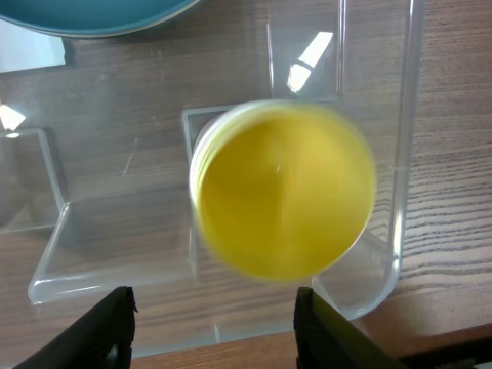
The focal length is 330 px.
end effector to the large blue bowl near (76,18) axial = 122 millimeters
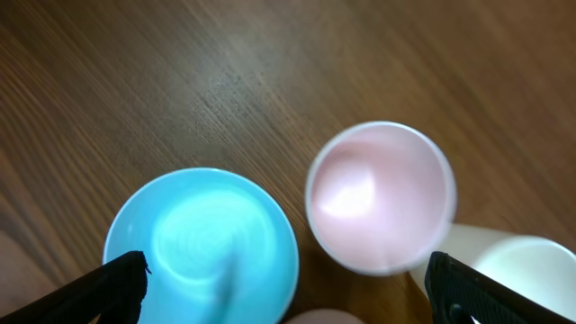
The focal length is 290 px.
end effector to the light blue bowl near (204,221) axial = 113 millimeters
